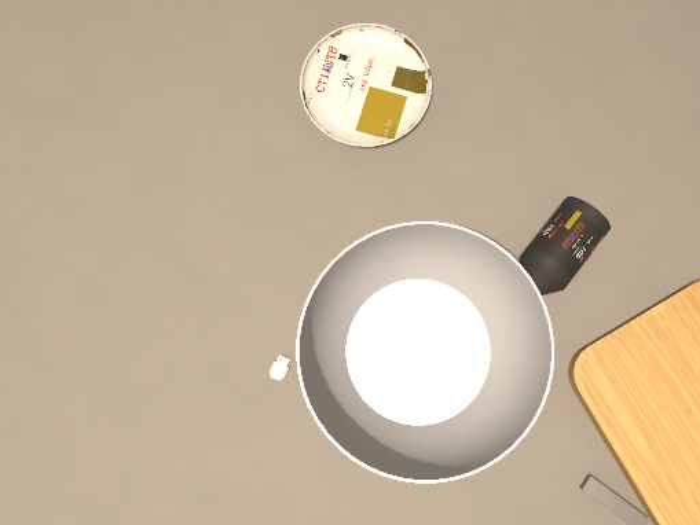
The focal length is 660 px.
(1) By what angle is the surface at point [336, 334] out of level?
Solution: 68 degrees
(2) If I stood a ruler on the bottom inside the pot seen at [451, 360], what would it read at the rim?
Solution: 6 in
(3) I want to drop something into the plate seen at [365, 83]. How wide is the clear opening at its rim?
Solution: 7 in
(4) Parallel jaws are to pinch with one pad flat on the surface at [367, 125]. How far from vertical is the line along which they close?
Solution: 0 degrees
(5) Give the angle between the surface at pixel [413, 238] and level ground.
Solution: 83 degrees
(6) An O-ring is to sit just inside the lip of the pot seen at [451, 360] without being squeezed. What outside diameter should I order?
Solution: 10 in
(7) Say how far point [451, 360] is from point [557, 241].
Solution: 8 in
